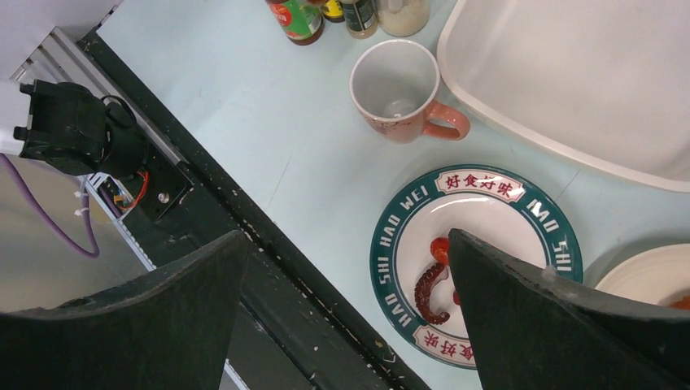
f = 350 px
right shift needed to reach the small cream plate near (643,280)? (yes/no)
yes
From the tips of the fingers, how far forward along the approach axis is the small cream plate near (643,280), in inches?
2.2
